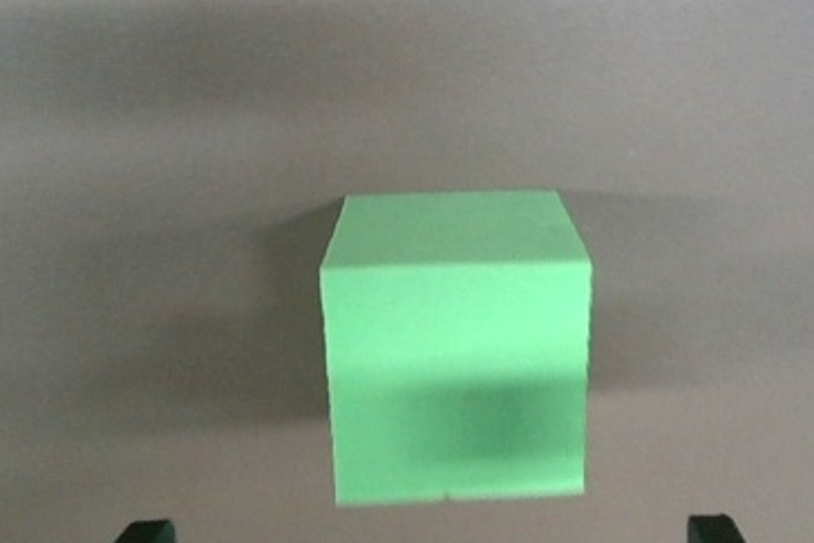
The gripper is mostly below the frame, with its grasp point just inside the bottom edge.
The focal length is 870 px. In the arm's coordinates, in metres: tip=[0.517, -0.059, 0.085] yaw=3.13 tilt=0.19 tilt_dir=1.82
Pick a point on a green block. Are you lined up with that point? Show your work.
Green block: pixel (455, 347)
Where the gripper would land: (436, 446)
Error right in the image: about 0.005 m
Error up in the image: about 0.023 m
Image right, in the arm's axes = (cos(yaw), sin(yaw)) = (cos(3.13), sin(3.13)) = (-1.000, 0.012)
Image up, in the arm's axes = (-sin(yaw), cos(yaw)) = (-0.012, -1.000)
Move = error right * image right + error up * image up = 0.005 * (-1.000, 0.012) + 0.023 * (-0.012, -1.000) = (-0.005, -0.023) m
Target = tip + move = (0.517, -0.059) + (-0.005, -0.023) = (0.512, -0.082) m
Distance to move = sqrt((-0.005)^2 + (-0.023)^2) = 0.024 m
Lined up (within 0.02 m)? 0.024 >= 0.02, so no
